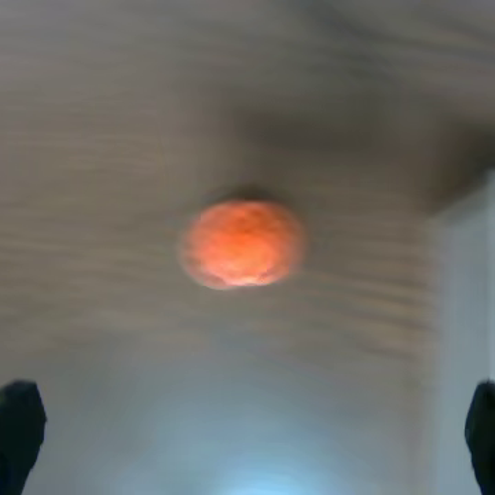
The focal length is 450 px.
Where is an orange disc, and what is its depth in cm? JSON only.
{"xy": [242, 239], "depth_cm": 27.0}
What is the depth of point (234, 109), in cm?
31.0
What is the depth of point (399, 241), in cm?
29.2
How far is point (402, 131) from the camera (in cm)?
30.2
